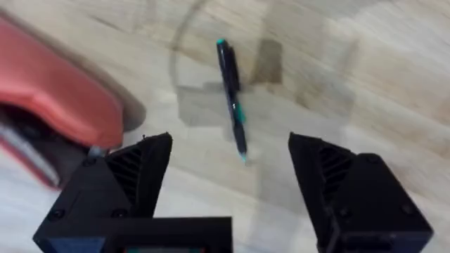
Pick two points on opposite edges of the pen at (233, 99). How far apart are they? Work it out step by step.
True size ≈ 14.7 cm
Opposite edges: (223, 39), (245, 161)
Apparent size = √((245 − 223)² + (161 − 39)²) = 124 px
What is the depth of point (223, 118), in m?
0.300
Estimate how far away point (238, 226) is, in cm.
36.2
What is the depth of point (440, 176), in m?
0.316
